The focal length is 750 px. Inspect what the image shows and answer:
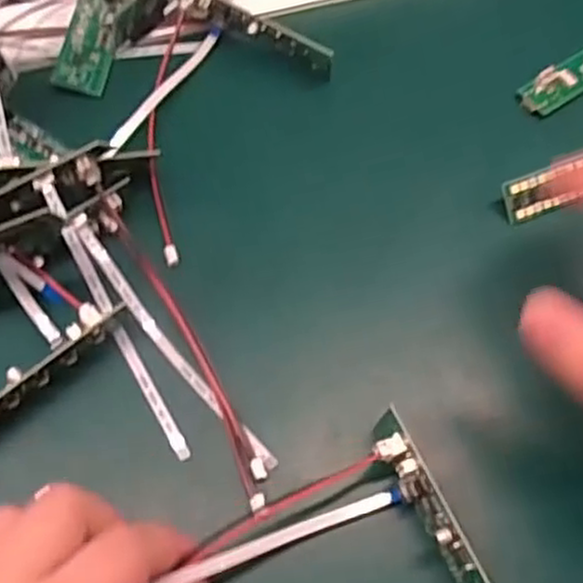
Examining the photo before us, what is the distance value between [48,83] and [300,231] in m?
0.127

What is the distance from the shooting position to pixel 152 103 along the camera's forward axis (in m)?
0.324

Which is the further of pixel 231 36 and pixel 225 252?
pixel 231 36

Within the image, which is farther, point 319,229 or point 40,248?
point 319,229

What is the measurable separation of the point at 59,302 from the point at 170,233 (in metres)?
0.054

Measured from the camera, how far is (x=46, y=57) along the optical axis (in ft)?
1.099

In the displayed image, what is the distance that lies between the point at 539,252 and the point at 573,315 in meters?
0.095

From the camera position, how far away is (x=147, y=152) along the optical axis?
1.029 ft

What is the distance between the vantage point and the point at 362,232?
12.91 inches

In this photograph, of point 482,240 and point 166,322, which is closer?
point 166,322

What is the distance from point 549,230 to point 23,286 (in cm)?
21.8

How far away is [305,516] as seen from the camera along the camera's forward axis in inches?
9.97

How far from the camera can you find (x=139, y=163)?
310 mm

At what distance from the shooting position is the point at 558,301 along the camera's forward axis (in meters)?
0.236

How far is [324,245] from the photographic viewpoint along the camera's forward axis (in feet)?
1.055

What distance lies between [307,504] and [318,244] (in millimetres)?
115

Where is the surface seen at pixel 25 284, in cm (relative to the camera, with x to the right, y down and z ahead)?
(-9.7, -0.2, 27.1)

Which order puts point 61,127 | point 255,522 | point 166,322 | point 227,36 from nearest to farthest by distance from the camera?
point 255,522 → point 166,322 → point 61,127 → point 227,36

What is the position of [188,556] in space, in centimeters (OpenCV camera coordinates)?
(-3.2, 8.3, 22.9)

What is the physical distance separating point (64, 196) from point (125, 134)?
0.052m

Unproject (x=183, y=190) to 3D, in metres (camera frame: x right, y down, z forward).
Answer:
(-0.046, -0.043, 0.316)

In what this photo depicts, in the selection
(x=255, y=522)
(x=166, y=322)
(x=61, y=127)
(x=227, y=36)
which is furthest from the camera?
(x=227, y=36)

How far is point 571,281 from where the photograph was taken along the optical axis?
0.317 m
